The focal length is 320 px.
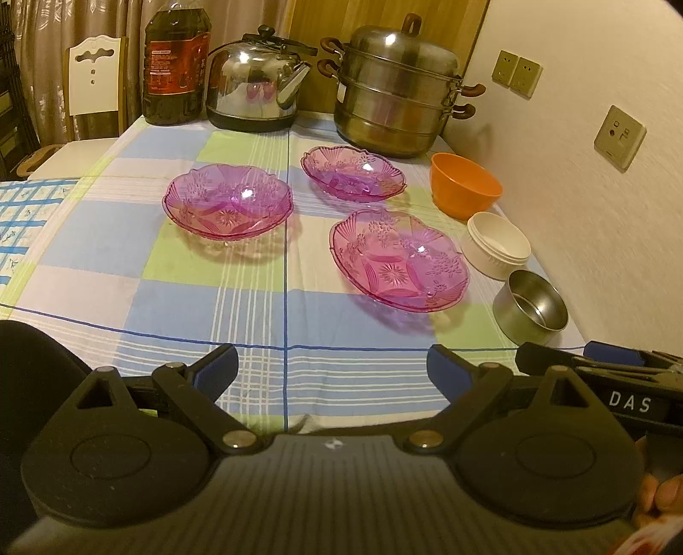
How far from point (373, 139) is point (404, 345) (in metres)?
0.483

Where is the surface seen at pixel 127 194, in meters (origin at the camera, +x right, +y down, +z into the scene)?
(-0.336, -0.118, 0.434)

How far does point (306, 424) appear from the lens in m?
0.266

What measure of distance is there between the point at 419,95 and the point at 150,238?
22.30 inches

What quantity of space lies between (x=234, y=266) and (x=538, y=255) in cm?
54.8

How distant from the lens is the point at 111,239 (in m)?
0.363

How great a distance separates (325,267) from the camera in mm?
409

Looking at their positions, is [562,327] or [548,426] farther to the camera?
[562,327]

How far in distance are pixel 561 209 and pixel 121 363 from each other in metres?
0.703

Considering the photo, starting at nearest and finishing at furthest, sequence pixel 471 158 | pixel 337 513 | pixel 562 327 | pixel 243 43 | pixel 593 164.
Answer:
1. pixel 337 513
2. pixel 562 327
3. pixel 593 164
4. pixel 243 43
5. pixel 471 158

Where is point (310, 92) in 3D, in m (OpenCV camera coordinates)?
(-0.061, -0.484, 0.791)

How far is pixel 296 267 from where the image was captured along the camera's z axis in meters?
0.400

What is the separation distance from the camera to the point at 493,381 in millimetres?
80

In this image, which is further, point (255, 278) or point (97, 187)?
point (97, 187)

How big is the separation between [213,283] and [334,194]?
242mm

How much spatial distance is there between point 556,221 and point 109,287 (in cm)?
71.9

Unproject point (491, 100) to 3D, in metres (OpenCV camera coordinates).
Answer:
(0.415, -0.431, 0.669)

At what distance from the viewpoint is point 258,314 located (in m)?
0.340

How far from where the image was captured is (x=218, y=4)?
1127 mm

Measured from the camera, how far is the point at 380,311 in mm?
377

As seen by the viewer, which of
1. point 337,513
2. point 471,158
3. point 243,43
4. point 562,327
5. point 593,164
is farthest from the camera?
point 471,158

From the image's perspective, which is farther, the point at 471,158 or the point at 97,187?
the point at 471,158

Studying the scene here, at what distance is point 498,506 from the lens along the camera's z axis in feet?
0.120
